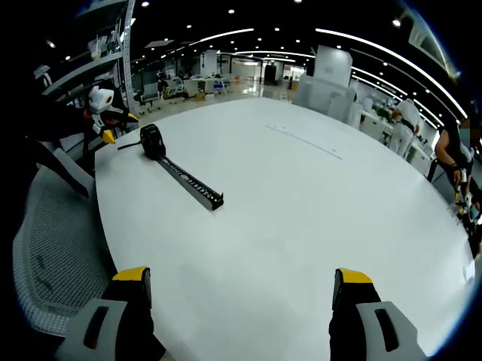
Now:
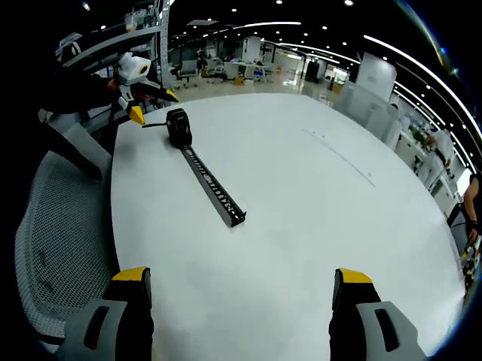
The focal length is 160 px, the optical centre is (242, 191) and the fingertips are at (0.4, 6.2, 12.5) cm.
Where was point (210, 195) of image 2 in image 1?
[190, 190]
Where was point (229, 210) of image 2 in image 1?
[208, 196]
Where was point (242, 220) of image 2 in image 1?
[221, 202]
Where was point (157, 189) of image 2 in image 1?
[141, 195]
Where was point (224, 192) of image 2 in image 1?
[201, 184]
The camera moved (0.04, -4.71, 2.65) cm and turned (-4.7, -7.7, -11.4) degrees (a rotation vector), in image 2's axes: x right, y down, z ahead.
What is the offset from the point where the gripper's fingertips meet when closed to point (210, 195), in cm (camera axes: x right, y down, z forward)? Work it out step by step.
In image 1: (190, 190)
Lens distortion: small
Corrected for the turn = (190, 190) rotated by (4.7, 7.7, 11.4) degrees = (215, 169)
Parallax in y = 169 - 195 = -26 px
Pixels from centre = 169 - 191 = -22 px
Depth = (focal length × move down - pixels from centre × move ahead) / parallax = (160 × (-4.71) - (-22) × 2.65) / (-26) = (-753.6 - (-58.3)) / (-26) = -695.3 / (-26) = 26.7 cm
Right of the camera = (x - centre x) × depth / focal length = (210 - 242) × 26.7 / 160 = -5.3 cm
Down from the camera = (y - centre y) × depth / focal length = (195 - 191) × 26.7 / 160 = 0.7 cm
From the fingertips = (right, down, depth) - fingertips = (-5.3, 0.7, 26.7) - (0.4, 6.2, 12.5) = (-5.7, -5.5, 14.2) cm
Would closing now pinch that exact spot? no
